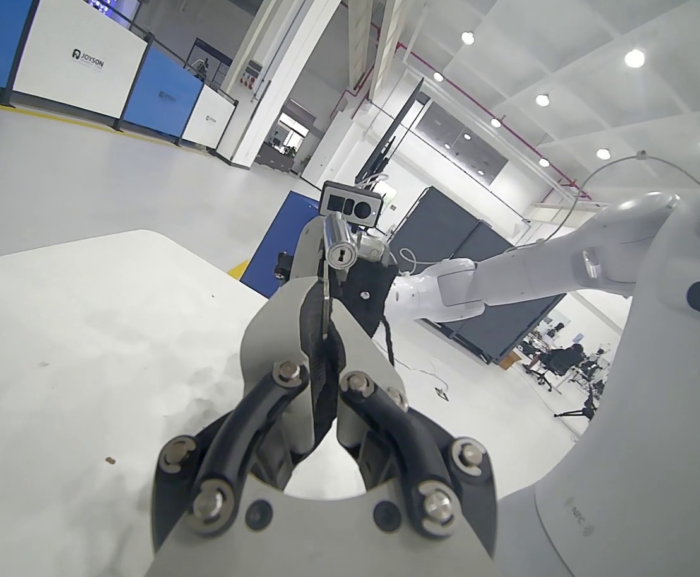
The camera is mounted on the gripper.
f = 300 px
Is the separation between the keyhole near (340, 257) and the camera under 100 mm? Yes or no? no
The surface at (254, 243) is how far from the camera? Tell me briefly. Its depth is about 3107 mm.
Of the surface at (17, 234) and the surface at (138, 280), which is a longer way from the camera? Tell me briefly. The surface at (17, 234) is further away.
